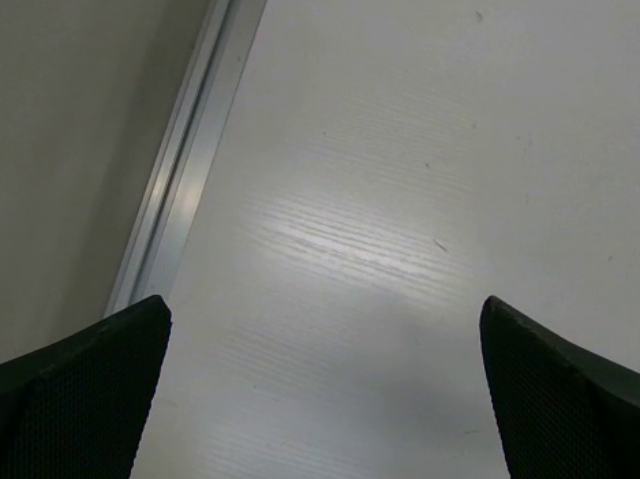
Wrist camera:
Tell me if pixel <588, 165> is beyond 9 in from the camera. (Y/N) Y.
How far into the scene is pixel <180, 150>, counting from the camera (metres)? It's roughly 0.404 m from the lens.
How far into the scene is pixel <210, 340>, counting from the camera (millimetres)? The camera is 384 mm from pixel <210, 340>.
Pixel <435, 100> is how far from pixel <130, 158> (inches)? About 9.1 in.
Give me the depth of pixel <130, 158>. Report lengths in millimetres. Around 407 mm.
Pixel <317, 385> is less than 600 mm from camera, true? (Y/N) Y.
